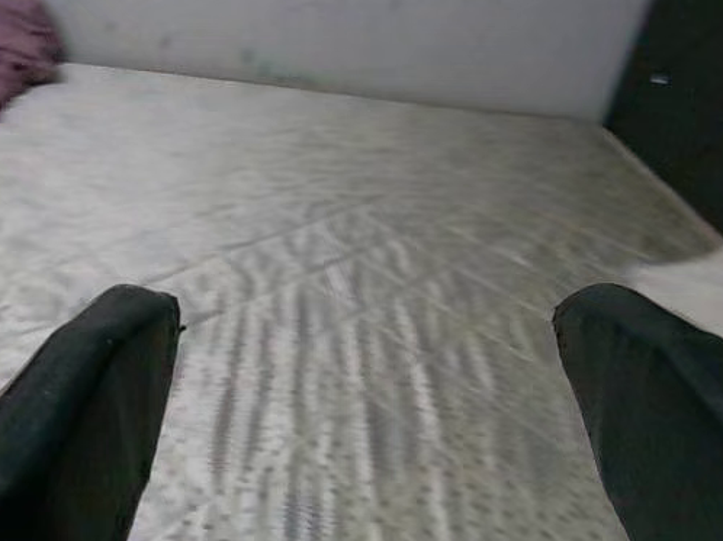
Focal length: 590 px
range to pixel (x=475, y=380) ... 64.4 centimeters
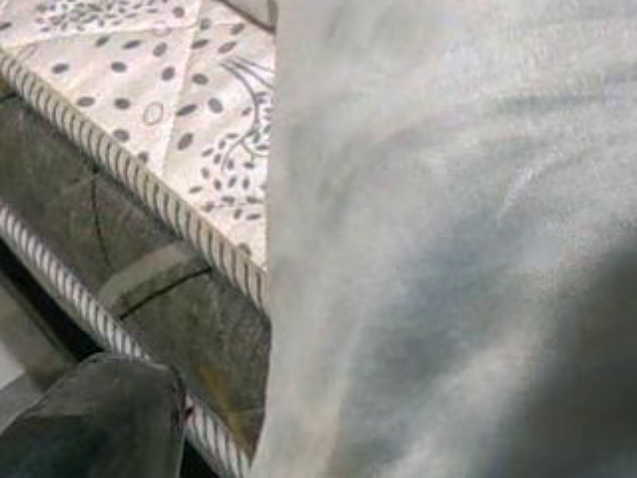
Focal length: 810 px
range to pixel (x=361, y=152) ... 11.8 centimeters
